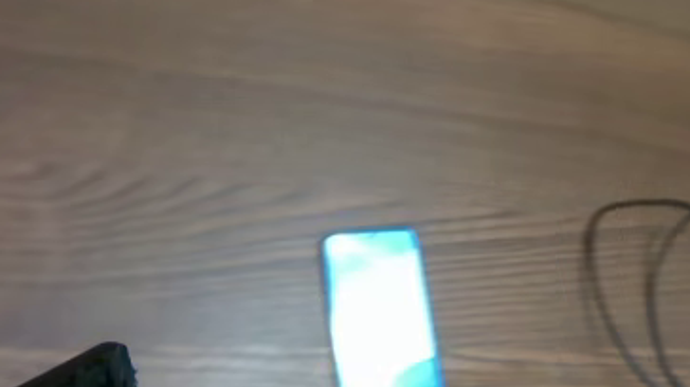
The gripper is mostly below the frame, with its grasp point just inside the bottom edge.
Quick check: fingertips to the phone at pixel <381, 319>, along the approach axis, how far?
(a) 50.9 centimetres
(b) 15.9 centimetres
(c) 28.4 centimetres
c
The gripper must shift which way to line up with the phone at pixel <381, 319>, left or right?
(a) left
(b) right
a
